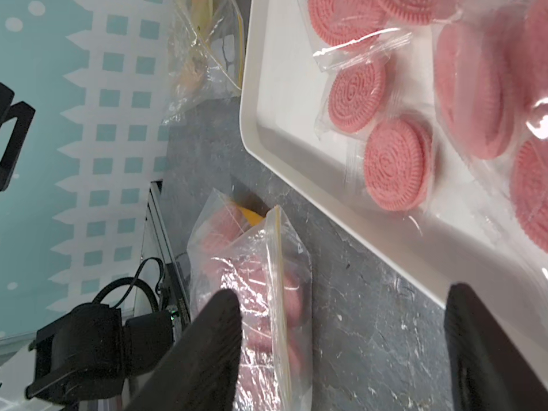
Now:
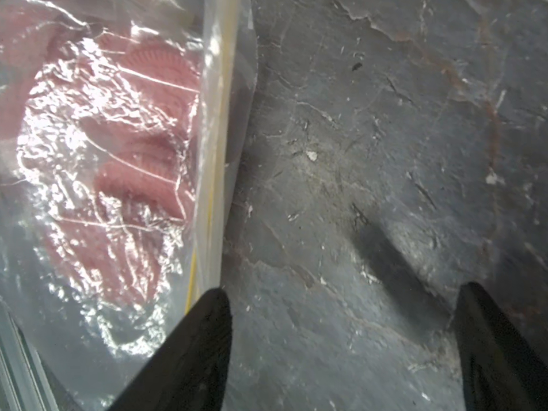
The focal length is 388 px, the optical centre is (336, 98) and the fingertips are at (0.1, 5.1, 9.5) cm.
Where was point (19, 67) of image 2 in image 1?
[214, 283]
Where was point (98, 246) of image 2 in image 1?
[248, 378]
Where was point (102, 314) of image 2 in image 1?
out of view
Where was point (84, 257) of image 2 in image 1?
[244, 384]
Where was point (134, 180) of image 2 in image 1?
[259, 340]
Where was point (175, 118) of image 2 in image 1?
[268, 306]
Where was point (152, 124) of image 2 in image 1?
[262, 311]
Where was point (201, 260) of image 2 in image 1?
[290, 383]
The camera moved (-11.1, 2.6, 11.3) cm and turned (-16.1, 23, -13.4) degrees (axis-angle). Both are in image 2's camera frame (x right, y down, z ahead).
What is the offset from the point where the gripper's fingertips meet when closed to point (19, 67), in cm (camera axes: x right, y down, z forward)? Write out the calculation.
Match in image 1: (214, 283)
Lens distortion: small, but non-square pixels can throw off triangulation
Depth ≈ 14.5 cm
Right of the camera = (x - centre x) · depth / focal length = (19 - 336) · 14.5 / 388 = -11.8 cm
Down from the camera = (y - centre y) · depth / focal length = (67 - 98) · 14.5 / 388 = -1.2 cm
From the fingertips = (right, down, depth) - fingertips = (-11.8, -1.2, 14.5) - (0.1, 5.1, 9.5) = (-11.9, -6.3, 5.0) cm
Is that point where the fingertips would close? no
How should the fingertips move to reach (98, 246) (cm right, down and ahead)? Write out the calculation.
Match in image 1: (248, 378)
Lens distortion: small
With the camera's turn undone = (248, 378) rotated by (16.1, -23, 13.4) degrees = (28, 230)
Parallax in x = 28 - 98 = -70 px
Pixels from centre = 28 - 336 = -308 px
Depth = (focal length · move right - pixels from centre · move ahead) / parallax = (388 · (-11.1) - (-308) · 11.3) / (-70) = (-4306.8 - (-3480.4)) / (-70) = -826.4 / (-70) = 11.8 cm
Right of the camera ≈ -7.2 cm
Down from the camera ≈ 4.2 cm
From the fingertips = (right, down, depth) - fingertips = (-7.2, 4.2, 11.8) - (0.1, 5.1, 9.5) = (-7.3, -0.9, 2.3) cm
Is that point where the fingertips would close? no
